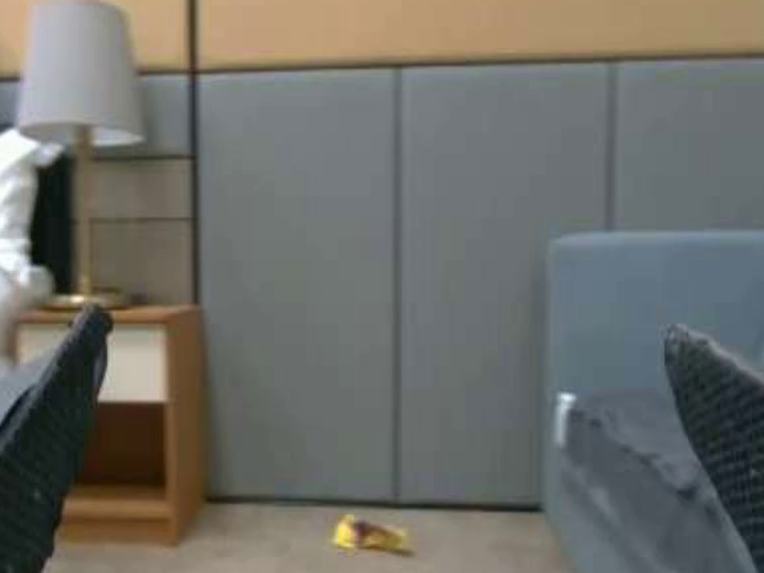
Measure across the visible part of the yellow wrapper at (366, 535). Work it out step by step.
True span ≈ 18.0 cm
Edges: (335, 528), (410, 546)
Apparent span = √((410 − 335)² + (546 − 528)²) = 77 px
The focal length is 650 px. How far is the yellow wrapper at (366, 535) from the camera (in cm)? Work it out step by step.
Depth = focal length × true span / apparent span = 650 × 18.0 / 77 = 151.9 cm
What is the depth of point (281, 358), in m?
1.722
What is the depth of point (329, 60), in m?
1.635
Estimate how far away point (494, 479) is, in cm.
169.6
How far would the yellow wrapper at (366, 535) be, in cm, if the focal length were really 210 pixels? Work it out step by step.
Depth = focal length × true span / apparent span = 210 × 18.0 / 77 = 49.1 cm
